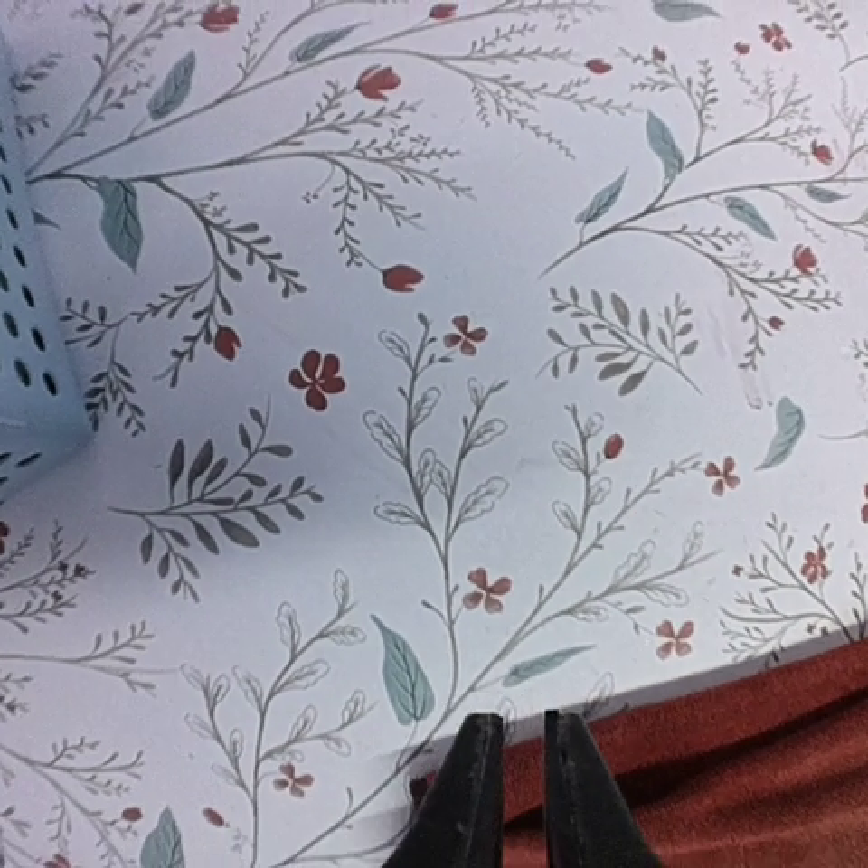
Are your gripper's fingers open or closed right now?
Slightly open
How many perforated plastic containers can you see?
One
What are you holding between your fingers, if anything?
Nothing
side-to-side offset of the pale blue perforated plastic basket seen at (4,324) from fingertips
That's 13.3 cm to the left.
What's the along-axis gap between the gripper tips and the pale blue perforated plastic basket seen at (4,324)?
Roughly 5.5 cm.
